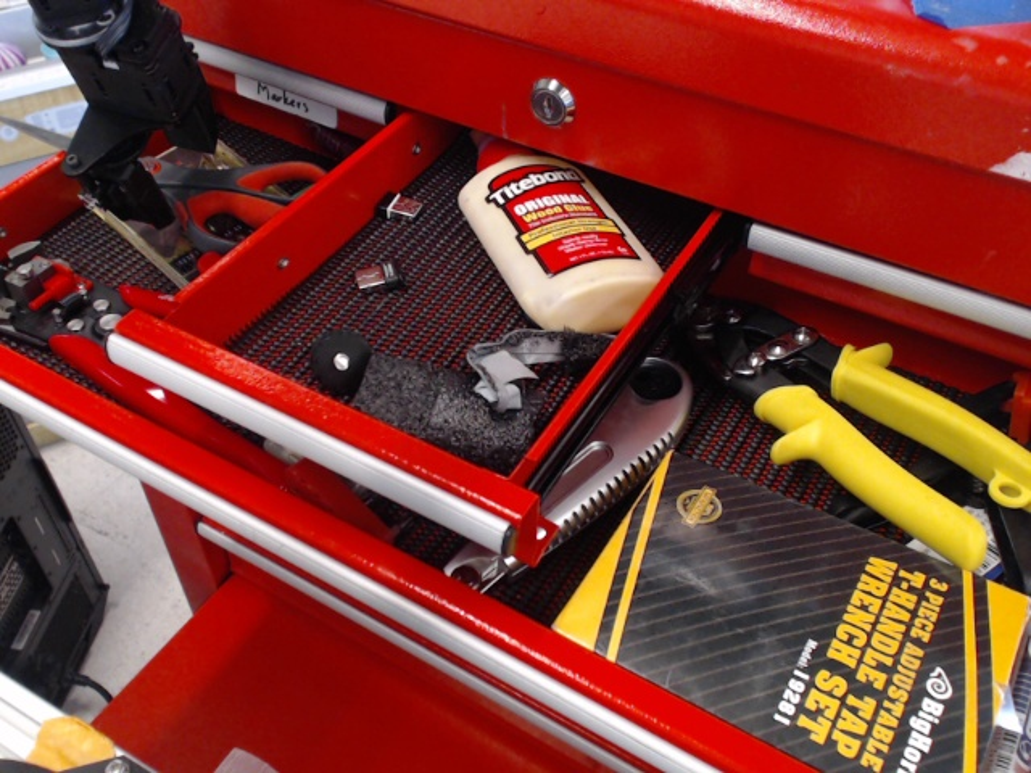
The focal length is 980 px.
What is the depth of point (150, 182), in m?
0.46
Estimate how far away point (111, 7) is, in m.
0.40
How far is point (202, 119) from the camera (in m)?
0.49
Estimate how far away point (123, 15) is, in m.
0.41
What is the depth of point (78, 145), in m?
0.43
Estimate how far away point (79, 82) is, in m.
0.43
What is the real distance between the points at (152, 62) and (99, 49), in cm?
2.2
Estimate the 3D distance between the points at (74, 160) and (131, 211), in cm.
5.7
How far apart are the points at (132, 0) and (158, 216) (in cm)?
10.3
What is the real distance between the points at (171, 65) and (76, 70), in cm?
4.2
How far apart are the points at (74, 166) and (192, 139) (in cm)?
9.2
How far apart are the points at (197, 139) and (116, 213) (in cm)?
6.0
